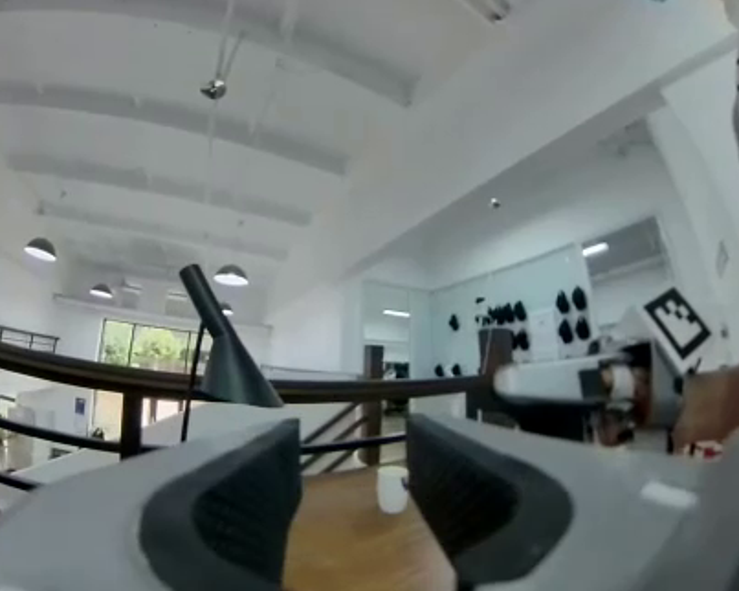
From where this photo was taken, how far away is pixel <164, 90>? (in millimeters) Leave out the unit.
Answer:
2318
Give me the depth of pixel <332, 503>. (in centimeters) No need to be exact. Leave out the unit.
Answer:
67
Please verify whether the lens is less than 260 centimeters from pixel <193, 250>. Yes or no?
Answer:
No.
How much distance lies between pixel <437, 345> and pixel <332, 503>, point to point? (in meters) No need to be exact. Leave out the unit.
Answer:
4.45
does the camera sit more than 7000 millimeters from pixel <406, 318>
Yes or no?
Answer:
No.
